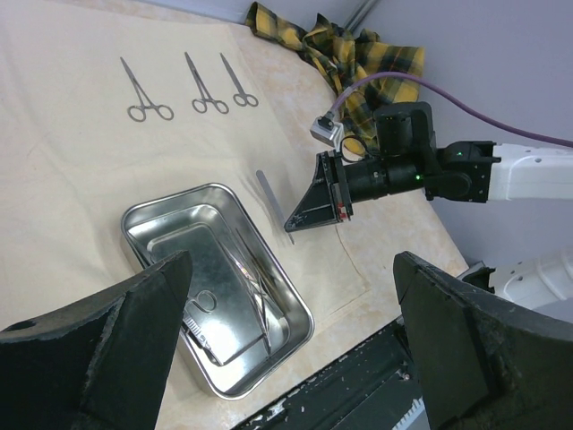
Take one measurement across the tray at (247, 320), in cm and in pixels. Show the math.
Actual size ~ 24.7 cm
Edge pixels: (159, 198), (270, 373)
Apparent size = sqrt((270 - 159)**2 + (373 - 198)**2) = 207 px
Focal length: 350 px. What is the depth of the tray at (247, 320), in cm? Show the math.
Depth = focal length * actual size / apparent size = 350 * 24.7 / 207 = 41.8 cm
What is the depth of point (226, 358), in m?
0.408
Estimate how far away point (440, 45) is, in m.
0.840
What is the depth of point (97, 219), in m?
0.405
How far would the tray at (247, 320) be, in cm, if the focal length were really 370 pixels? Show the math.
Depth = focal length * actual size / apparent size = 370 * 24.7 / 207 = 44.1 cm
